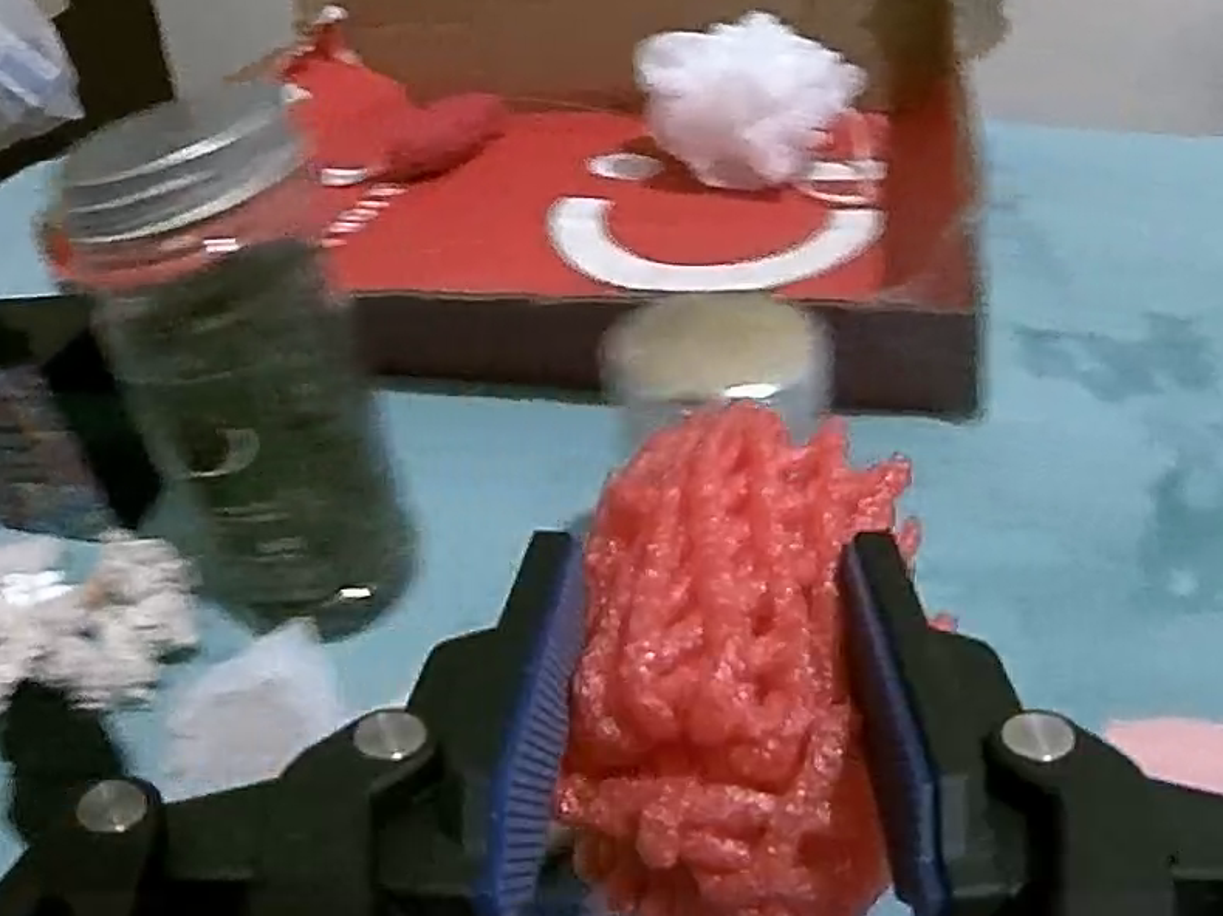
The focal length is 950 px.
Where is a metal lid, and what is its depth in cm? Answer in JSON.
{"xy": [183, 172], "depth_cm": 15.6}
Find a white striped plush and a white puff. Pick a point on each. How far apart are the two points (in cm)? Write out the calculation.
White striped plush: pixel (50, 624), depth ≈ 18.2 cm
White puff: pixel (746, 98), depth ≈ 39.0 cm
Offset in the image plane ≈ 24.3 cm
Depth offset = 39.0 - 18.2 = 20.8 cm
Distance = √(offset in the image plane² + depth offset²) = √(24.3² + 20.8²) = 32.0 cm
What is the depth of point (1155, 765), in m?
0.168
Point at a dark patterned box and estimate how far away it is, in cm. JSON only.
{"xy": [34, 423], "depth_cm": 22.5}
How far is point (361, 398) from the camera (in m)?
0.210
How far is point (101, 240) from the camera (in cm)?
15.8
